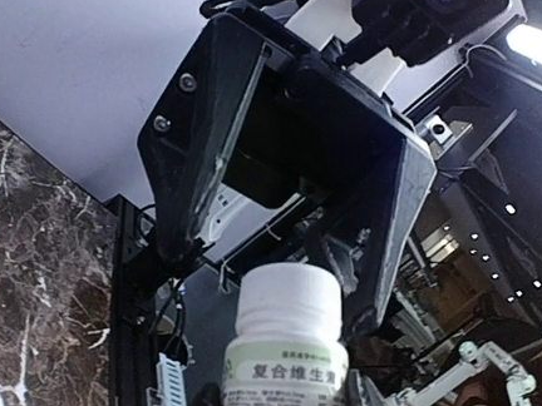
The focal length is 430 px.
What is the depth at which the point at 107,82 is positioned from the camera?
2.246ft

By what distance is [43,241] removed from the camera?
1.744 ft

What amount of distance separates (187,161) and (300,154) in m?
0.07

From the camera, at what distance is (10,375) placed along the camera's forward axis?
35.1cm

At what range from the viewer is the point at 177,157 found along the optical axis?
0.16m

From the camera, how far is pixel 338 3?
160 millimetres

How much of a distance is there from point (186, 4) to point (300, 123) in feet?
1.89

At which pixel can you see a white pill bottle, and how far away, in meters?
(287, 362), 0.085 meters

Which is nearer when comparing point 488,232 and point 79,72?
point 79,72

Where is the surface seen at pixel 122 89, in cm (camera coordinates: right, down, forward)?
(-25.9, -19.4, 69.9)

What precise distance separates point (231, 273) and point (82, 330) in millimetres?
494

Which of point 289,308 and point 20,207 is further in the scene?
point 20,207

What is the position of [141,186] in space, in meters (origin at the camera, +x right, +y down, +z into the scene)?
(-0.251, -0.031, 0.807)

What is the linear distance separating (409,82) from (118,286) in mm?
664

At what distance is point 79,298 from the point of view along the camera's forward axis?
0.52 meters

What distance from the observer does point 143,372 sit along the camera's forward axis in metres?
0.52

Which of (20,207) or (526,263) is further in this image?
(526,263)

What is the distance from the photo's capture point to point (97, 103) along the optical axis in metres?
0.70
